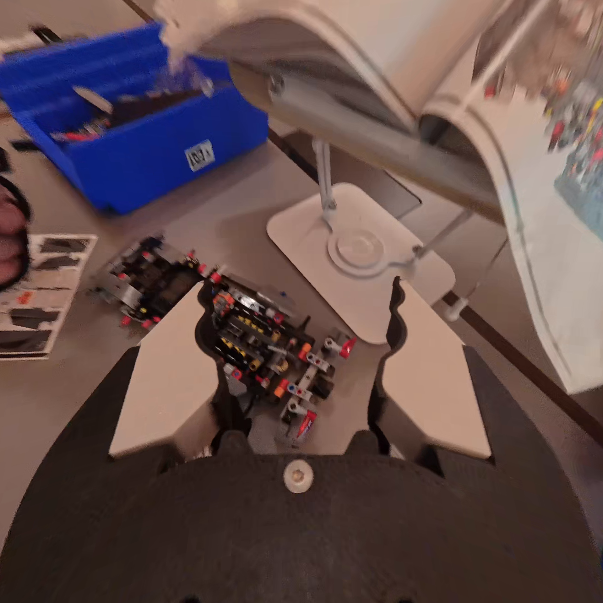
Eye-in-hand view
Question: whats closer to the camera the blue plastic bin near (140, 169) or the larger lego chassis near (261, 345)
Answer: larger lego chassis

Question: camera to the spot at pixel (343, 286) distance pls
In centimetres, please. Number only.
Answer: 31.2

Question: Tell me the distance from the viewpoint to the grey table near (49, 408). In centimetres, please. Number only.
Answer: 23.6

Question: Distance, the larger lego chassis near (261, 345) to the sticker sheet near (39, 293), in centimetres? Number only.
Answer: 26.5

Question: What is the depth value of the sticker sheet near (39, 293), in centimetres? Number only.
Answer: 28.5

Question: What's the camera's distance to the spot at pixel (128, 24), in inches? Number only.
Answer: 23.6

